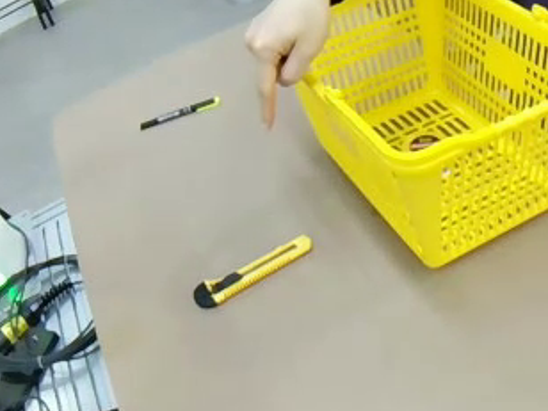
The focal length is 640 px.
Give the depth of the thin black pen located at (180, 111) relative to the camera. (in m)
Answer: Roughly 1.021 m.
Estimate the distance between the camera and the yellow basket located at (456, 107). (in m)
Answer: Roughly 0.835 m.
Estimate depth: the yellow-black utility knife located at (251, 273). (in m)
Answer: Roughly 0.715 m.
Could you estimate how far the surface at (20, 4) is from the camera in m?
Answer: Roughly 4.070 m.
